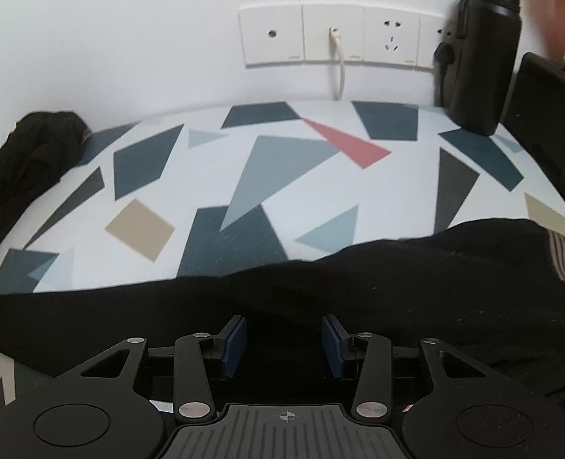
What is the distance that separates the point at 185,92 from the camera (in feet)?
1.41

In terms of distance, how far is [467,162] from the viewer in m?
0.31

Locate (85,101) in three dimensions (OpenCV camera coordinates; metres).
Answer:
(-0.349, -0.234, 0.422)

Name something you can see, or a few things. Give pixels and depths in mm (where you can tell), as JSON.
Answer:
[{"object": "black garment", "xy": [378, 284]}, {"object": "patterned table", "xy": [257, 170], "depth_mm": 316}]

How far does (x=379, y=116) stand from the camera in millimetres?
390

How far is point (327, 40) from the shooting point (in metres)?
0.37

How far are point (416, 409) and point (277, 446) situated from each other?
0.03 meters

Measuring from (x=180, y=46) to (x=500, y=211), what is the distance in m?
0.47

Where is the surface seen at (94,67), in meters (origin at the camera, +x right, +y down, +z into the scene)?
(-0.311, -0.276, 0.381)

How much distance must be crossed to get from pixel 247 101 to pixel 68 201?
300mm

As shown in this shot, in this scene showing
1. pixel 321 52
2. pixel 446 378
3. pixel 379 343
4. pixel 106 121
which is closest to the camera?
pixel 446 378

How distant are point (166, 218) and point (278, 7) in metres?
0.32

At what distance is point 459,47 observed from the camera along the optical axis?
1.055 ft

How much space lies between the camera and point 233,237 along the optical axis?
25.4 centimetres

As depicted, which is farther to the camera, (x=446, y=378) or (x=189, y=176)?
(x=189, y=176)

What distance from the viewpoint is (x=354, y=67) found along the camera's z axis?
1.309 feet

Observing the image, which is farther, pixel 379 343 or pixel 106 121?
pixel 106 121

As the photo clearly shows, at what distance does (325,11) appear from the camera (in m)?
0.34
